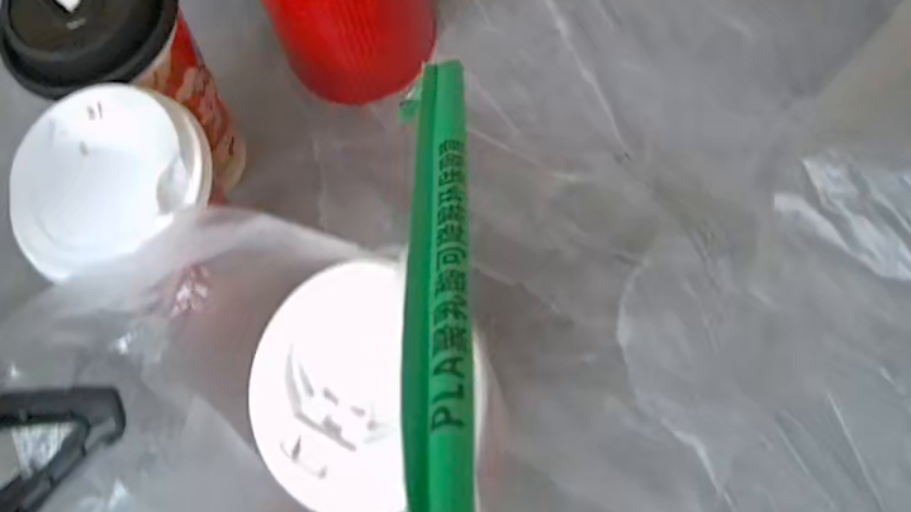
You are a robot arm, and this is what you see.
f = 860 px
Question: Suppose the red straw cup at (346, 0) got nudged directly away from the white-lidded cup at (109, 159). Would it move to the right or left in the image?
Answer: right

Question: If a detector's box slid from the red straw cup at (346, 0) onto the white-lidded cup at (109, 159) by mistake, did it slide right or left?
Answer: left

